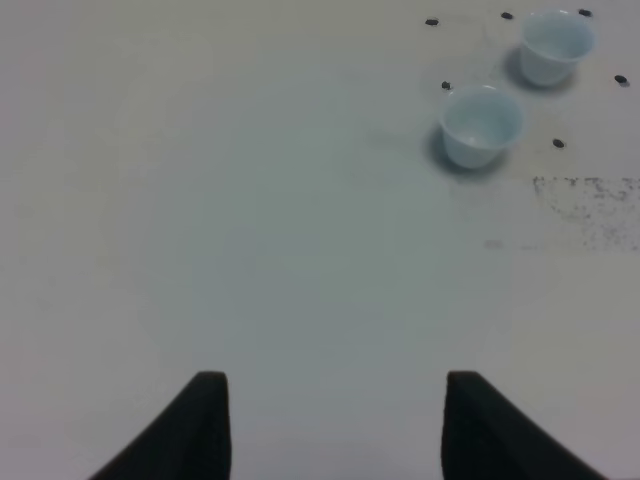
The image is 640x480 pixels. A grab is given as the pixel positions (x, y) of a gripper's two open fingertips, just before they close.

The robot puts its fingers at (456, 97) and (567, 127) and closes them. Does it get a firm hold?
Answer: No

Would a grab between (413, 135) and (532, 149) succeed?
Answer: Yes

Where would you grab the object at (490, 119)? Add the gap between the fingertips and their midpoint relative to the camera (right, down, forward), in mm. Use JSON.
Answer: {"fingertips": [[416, 131], [530, 163]], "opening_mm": 75, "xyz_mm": [94, -62, 392]}

